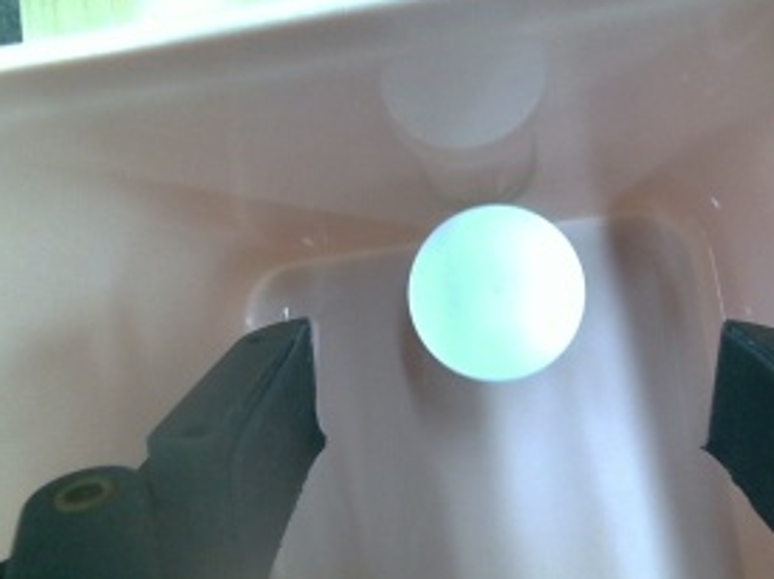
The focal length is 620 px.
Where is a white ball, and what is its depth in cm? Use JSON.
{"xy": [495, 292], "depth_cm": 13.7}
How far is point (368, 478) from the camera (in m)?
0.20
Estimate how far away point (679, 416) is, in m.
0.19
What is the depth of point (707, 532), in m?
0.18
